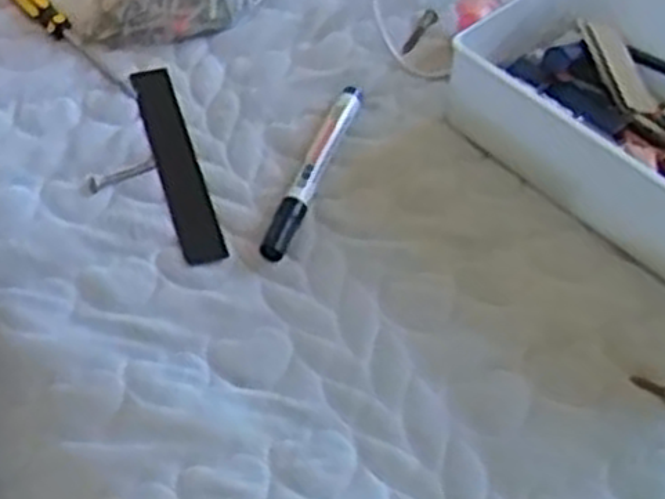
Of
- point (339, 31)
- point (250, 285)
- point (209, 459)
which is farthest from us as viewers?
point (339, 31)

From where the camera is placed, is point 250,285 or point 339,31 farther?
point 339,31

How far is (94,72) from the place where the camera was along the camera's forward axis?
616mm

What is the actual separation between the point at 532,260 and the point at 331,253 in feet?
0.35

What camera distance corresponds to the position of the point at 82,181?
0.56 m

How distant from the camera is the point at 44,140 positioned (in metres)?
0.58

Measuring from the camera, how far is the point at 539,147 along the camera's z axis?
57.3 cm

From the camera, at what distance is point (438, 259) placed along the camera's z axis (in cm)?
55.6

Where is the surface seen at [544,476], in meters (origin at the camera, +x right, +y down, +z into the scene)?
(0.096, 0.104, 0.486)

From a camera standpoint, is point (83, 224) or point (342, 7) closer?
point (83, 224)

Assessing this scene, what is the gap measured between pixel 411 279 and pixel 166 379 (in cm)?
14.1

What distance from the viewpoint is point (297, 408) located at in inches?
19.42

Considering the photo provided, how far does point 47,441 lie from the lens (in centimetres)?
46.4

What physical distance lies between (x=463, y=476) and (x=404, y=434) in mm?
33

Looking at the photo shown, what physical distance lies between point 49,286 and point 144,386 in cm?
8.0

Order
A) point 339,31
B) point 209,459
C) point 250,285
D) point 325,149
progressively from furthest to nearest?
1. point 339,31
2. point 325,149
3. point 250,285
4. point 209,459

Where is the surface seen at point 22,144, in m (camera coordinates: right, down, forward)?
(-0.178, -0.060, 0.571)

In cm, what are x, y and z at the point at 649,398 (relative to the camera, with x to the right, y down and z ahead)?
(15.1, 7.2, 51.5)

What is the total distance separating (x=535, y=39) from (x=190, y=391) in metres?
0.32

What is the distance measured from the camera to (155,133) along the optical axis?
597 mm

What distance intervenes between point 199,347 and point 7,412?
98mm

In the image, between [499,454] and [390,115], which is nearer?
[499,454]

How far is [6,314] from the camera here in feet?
1.65
